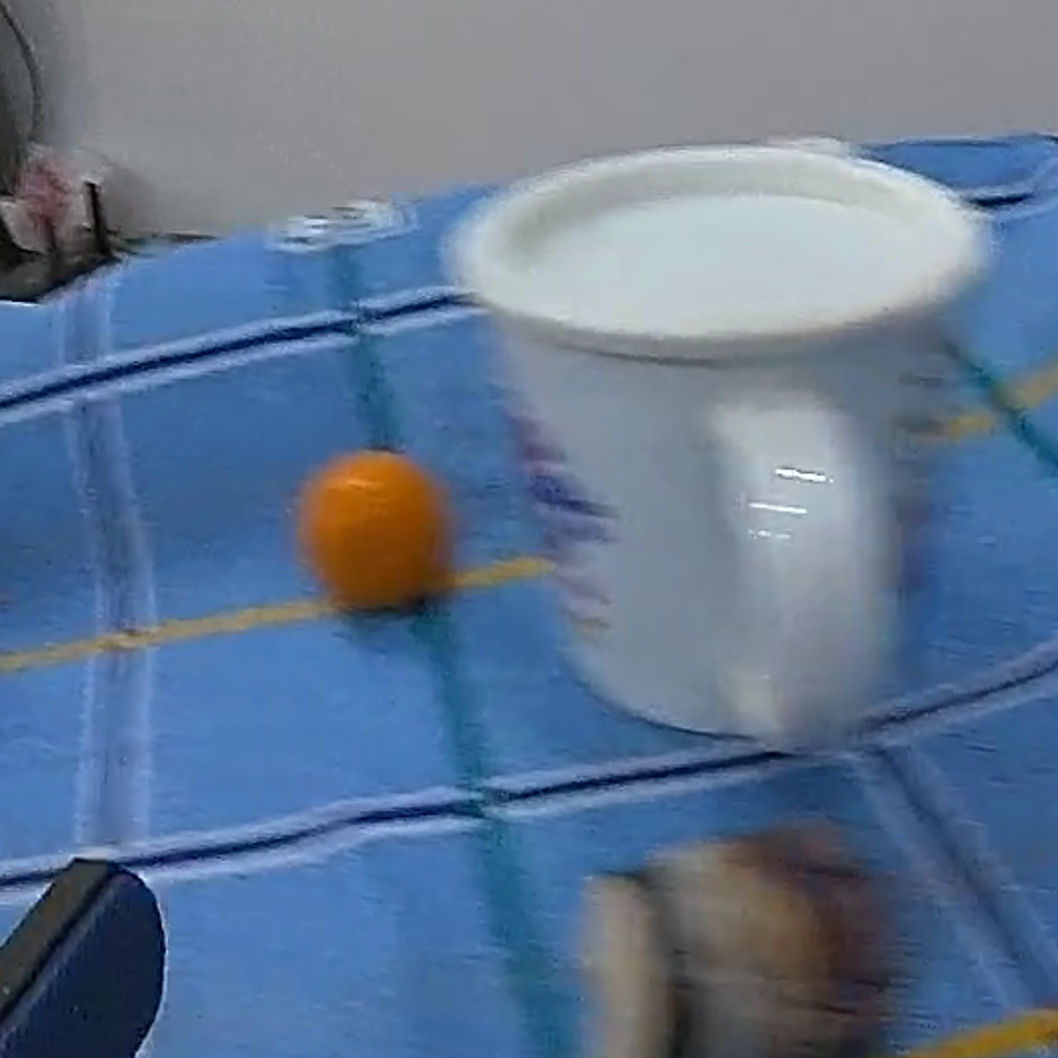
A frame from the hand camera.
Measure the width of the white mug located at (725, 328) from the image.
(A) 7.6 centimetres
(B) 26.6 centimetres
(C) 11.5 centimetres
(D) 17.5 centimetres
A
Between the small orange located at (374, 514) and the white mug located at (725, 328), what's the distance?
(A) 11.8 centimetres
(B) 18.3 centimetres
A
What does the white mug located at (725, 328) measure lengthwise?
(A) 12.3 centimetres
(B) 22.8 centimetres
A
